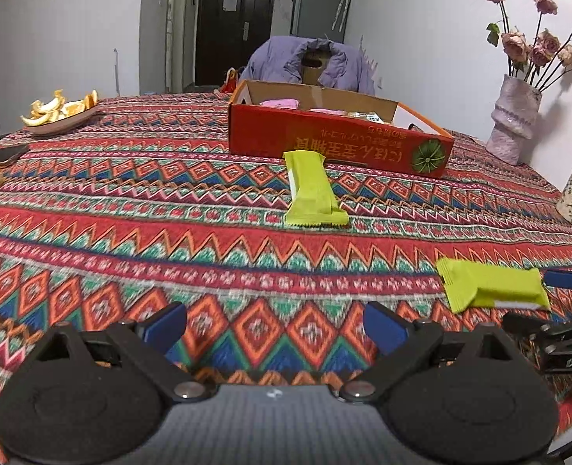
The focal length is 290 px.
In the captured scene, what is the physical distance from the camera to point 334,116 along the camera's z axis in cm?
34.6

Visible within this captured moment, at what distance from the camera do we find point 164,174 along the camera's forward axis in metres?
0.32

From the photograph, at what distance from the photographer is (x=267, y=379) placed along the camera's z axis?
149 mm

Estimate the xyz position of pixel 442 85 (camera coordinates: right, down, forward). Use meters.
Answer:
(0.729, -0.679, 1.085)

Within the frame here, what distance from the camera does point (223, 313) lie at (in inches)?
7.17

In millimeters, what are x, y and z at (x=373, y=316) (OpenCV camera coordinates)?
(42, 40, 130)

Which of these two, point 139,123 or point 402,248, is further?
point 139,123

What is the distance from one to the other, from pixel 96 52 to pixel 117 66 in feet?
0.99

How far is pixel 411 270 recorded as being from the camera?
23.7 centimetres

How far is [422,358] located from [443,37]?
4.946ft

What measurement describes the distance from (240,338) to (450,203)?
32.6 cm

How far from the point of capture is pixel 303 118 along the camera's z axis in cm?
34.4

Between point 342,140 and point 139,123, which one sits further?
point 139,123

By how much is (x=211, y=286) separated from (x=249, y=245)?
0.05 meters

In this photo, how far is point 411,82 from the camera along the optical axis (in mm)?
1354

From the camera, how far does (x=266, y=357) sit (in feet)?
0.53

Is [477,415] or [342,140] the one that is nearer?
[477,415]

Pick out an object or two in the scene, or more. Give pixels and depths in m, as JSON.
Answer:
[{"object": "purple jacket", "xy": [278, 62], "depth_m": 1.142}, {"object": "red cardboard box", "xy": [337, 145], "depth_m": 0.369}]
